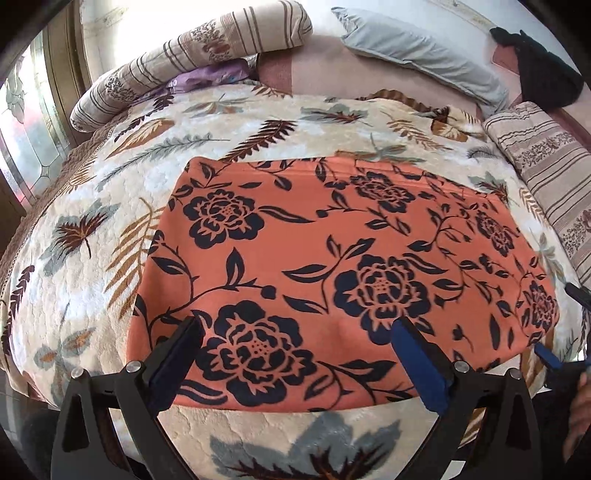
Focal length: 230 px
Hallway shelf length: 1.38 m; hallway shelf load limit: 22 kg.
### What's the camera's distance to the leaf-patterned blanket near (x=110, y=206)?
23.3 centimetres

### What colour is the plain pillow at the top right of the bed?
Light blue-grey

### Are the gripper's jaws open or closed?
Open

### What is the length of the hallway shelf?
The hallway shelf is 1.38 m long.

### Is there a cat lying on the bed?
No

